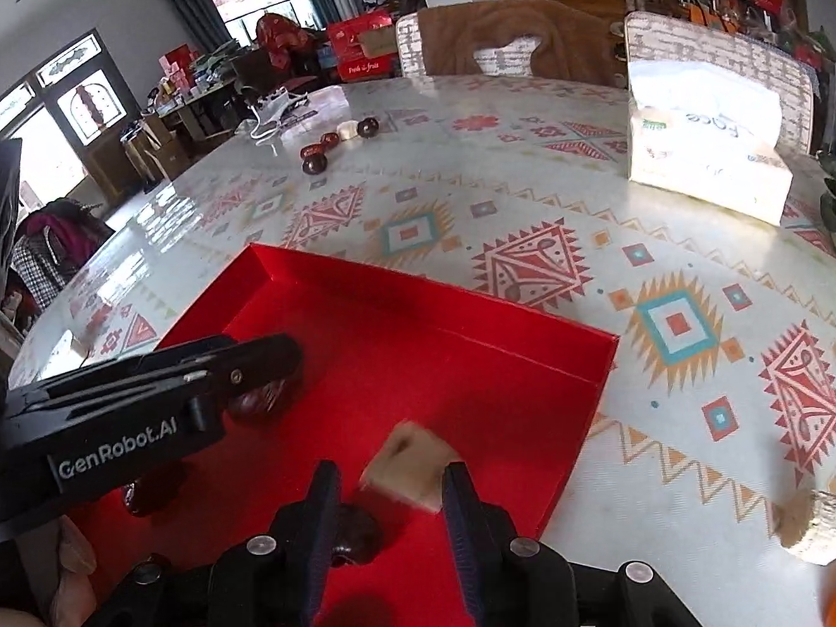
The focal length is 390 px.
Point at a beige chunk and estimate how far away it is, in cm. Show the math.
Pixel: (406, 469)
Endpoints: (397, 499), (429, 431)
Apparent size = sqrt((429 - 397)**2 + (499 - 431)**2) = 75 px
Physical size ~ 2.6 cm
Distance from the camera = focal length * physical size / apparent size = 390 * 2.6 / 75 = 13.5 cm
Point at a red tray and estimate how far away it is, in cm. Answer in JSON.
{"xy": [508, 381], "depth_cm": 17.2}
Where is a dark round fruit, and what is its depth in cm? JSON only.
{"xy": [367, 126], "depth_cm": 38.7}
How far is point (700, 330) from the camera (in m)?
0.156
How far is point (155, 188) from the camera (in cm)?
324.4
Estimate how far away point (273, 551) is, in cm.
7.2
